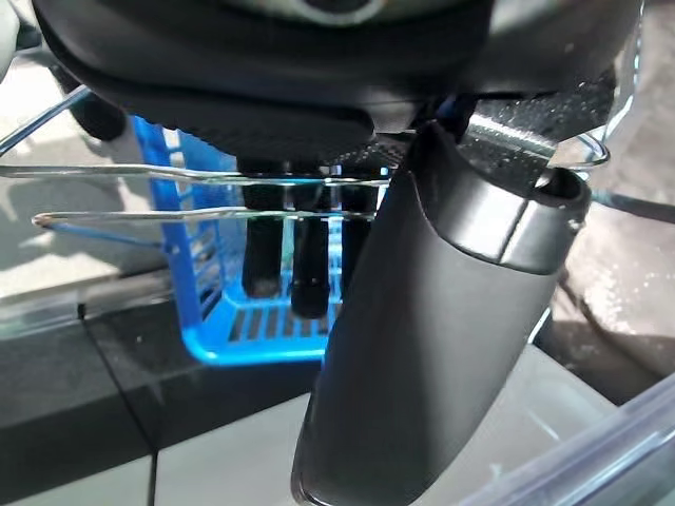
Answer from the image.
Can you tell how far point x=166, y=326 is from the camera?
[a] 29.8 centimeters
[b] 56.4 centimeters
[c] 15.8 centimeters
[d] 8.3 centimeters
b
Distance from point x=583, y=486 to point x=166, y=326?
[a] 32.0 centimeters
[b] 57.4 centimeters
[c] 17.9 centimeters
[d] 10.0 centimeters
b
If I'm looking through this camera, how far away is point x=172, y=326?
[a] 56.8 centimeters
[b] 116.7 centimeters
a
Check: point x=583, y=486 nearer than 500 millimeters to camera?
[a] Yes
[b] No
a
